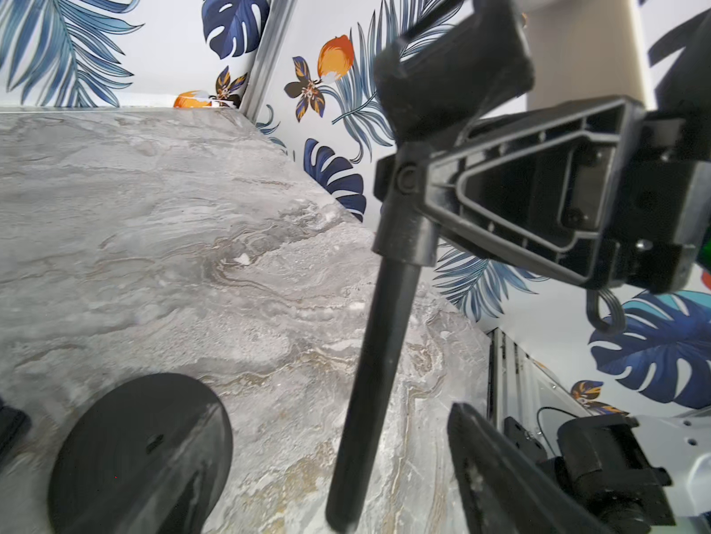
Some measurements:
What's the camera's distance to the surface at 160,432 (metres)? Round it. Answer in a sentence. It's about 0.22 m away.
The surface at 192,446 is how far from the camera (metres)? Round it. Answer in a sentence. I'd estimate 0.08 m.
In terms of depth, which comes first from the camera: the surface at 501,249 or the surface at 567,472? Answer in a sentence. The surface at 501,249 is the nearer one.
From the camera, how far is the surface at 350,306 (metres)? Round it. Tell me briefly. 0.44 m, roughly.
What's the camera's distance to the surface at 274,496 (metres)? Round it. Tell me briefly. Roughly 0.25 m.
How far into the scene is the surface at 9,367, counting from the camera (metres)? Round it. Answer in a sentence. That's 0.21 m.
How far apart are the surface at 160,432 and the surface at 350,306 in real space, point to point (metres)? Round it. Tell me briefly. 0.27 m or so.
